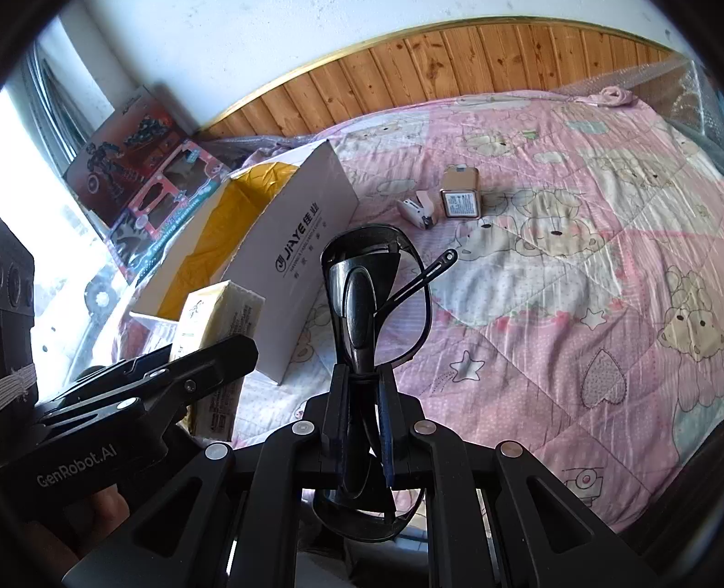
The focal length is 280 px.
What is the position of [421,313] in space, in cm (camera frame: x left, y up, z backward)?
(-5.9, -1.9, -27.5)

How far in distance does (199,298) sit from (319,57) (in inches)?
30.35

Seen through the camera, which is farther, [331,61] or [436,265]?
[331,61]

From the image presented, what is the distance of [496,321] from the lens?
9.27 inches

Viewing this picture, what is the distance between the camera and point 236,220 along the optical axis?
1.577 ft

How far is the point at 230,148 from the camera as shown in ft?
2.682

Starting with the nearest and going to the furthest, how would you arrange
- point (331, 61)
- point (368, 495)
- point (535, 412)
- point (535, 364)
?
1. point (368, 495)
2. point (535, 412)
3. point (535, 364)
4. point (331, 61)

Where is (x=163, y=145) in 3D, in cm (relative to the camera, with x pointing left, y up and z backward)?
(71.2, 53.9, -72.4)

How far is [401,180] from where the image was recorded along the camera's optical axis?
0.439 meters

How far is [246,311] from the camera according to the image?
129 millimetres

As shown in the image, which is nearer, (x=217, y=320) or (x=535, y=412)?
(x=217, y=320)

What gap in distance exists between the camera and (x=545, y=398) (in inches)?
7.02

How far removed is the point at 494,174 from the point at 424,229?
6.02 inches

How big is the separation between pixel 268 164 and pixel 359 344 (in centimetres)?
41.2

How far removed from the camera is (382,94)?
623 millimetres

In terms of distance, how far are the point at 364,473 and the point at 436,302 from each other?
0.664 ft

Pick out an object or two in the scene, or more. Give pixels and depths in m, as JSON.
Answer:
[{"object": "stapler", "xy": [419, 213], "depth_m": 0.342}]

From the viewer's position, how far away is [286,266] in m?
0.297
